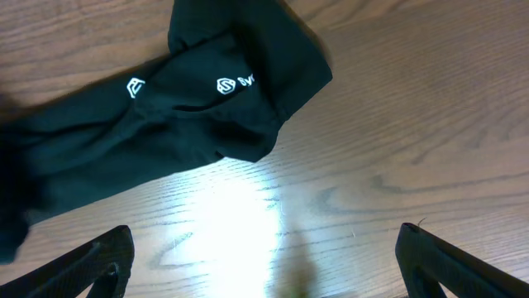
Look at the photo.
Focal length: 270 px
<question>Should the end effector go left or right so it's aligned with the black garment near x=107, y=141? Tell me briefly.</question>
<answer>With respect to the fingers, the black garment near x=107, y=141 is located on the left.</answer>
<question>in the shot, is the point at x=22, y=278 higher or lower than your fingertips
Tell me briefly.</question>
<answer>The point at x=22, y=278 is lower in the shot.</answer>
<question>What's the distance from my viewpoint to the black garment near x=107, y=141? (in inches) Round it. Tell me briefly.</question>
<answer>The distance from the camera to the black garment near x=107, y=141 is 11 inches.</answer>
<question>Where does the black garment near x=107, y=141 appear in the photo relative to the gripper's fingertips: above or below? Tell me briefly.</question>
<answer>The black garment near x=107, y=141 appears above the gripper's fingertips in the photo.</answer>
